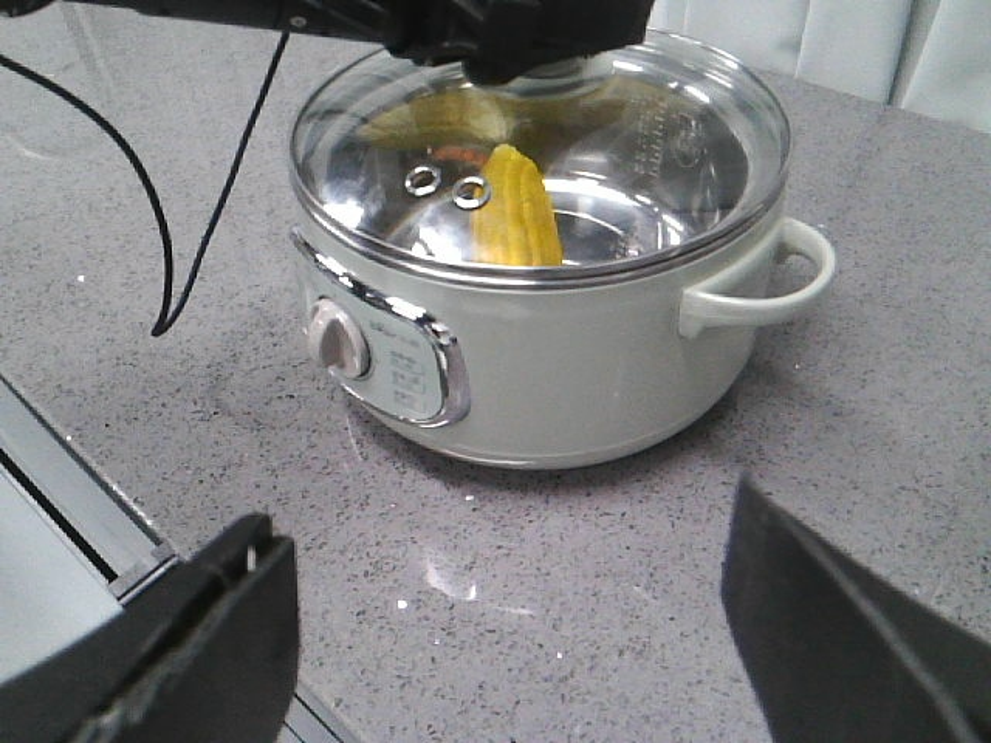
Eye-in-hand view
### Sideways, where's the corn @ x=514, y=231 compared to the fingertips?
0.7 centimeters right.

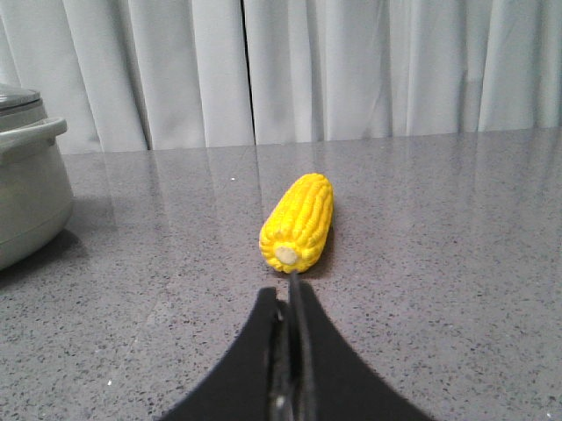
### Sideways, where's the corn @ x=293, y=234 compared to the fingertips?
0.7 centimeters right.

